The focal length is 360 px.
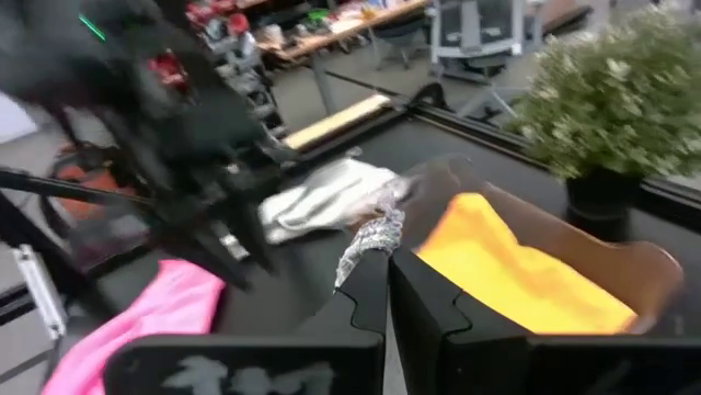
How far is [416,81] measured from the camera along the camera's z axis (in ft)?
10.612

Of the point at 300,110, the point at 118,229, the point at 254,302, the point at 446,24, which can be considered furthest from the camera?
the point at 300,110

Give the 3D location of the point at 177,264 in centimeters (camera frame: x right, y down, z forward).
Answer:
(-26.9, 9.9, 54.4)

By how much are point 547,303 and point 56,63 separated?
0.409m

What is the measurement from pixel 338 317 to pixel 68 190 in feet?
2.162

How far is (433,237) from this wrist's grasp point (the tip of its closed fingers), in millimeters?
331

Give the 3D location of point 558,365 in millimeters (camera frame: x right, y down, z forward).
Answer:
(21, 17, 35)

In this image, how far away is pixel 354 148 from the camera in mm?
741

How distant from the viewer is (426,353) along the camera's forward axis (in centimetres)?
6.9

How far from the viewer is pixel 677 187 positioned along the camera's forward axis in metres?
0.411

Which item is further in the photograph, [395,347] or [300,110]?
[300,110]

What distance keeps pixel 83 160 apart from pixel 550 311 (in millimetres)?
2835

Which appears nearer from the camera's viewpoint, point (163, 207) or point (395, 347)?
point (163, 207)

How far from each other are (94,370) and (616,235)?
0.620 meters

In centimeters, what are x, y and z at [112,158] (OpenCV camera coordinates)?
(-166.9, -28.9, 244.4)

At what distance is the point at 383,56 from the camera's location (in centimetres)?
406.6

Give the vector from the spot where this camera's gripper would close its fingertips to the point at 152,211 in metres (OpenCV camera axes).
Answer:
(-0.147, -0.011, 0.132)

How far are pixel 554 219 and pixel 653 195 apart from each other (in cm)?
18.3

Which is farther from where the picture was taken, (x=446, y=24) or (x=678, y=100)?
(x=446, y=24)

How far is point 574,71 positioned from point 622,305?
0.690 feet

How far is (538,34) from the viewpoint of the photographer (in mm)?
2013

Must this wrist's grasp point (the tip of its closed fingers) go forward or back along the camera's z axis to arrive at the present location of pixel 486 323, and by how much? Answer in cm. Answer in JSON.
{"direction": "back", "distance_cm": 4.9}

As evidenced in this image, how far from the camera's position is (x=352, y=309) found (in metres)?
0.065

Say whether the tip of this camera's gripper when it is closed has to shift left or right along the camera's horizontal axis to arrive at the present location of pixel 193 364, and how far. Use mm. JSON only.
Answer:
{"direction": "left", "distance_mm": 26}

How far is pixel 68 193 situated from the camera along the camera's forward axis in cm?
55.1

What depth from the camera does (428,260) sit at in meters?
0.418

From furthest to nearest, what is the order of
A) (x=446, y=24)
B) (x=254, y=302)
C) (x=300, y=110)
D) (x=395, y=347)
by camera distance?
(x=300, y=110) → (x=446, y=24) → (x=254, y=302) → (x=395, y=347)
